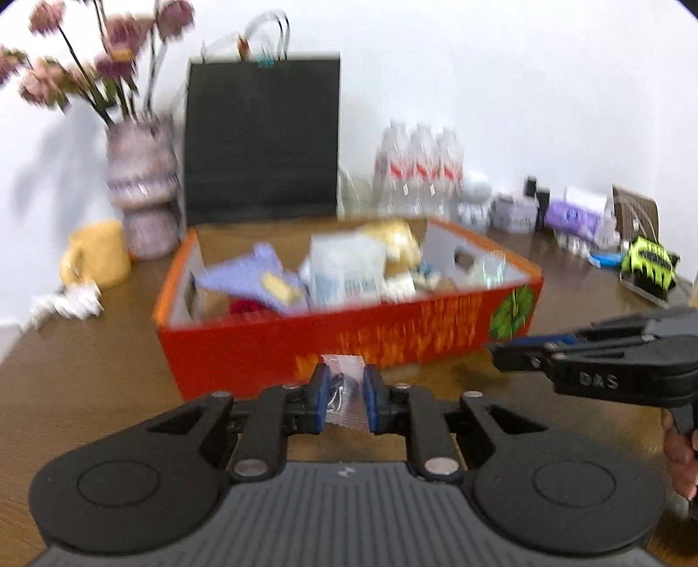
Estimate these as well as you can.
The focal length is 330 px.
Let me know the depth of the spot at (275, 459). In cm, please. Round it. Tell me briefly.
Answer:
I'd estimate 6 cm.
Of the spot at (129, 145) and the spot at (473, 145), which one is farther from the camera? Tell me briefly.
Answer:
The spot at (473, 145) is more distant.
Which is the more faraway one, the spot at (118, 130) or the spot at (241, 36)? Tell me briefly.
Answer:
Probably the spot at (241, 36).
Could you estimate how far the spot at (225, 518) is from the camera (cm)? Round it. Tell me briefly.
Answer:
Approximately 4 cm.
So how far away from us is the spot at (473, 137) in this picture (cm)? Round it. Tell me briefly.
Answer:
About 68 cm from the camera.
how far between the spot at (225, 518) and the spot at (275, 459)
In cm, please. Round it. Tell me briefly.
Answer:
The distance is about 2 cm.
